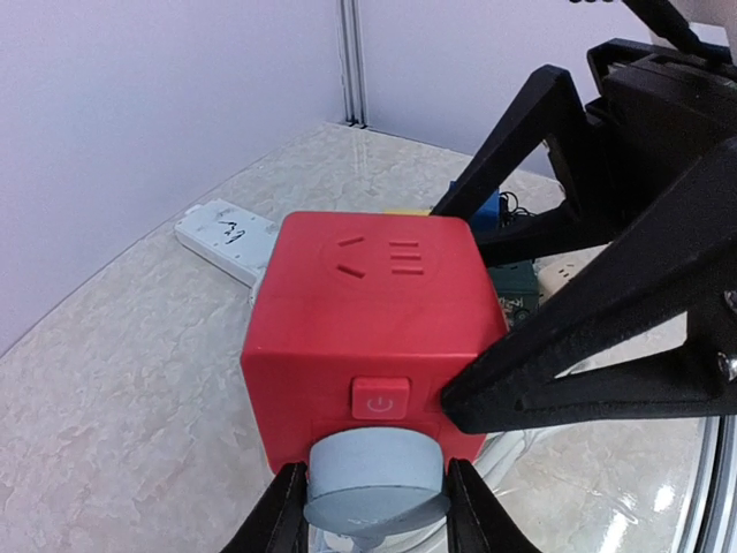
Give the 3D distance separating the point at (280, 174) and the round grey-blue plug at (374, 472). about 23.5 inches
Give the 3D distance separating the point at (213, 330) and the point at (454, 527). about 14.4 inches
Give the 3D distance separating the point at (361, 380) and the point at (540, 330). about 1.4 inches
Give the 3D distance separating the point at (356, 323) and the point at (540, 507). about 10.4 inches
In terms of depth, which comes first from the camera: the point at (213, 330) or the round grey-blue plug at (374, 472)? the round grey-blue plug at (374, 472)
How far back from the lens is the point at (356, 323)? about 3.3 inches
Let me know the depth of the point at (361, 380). about 3.1 inches
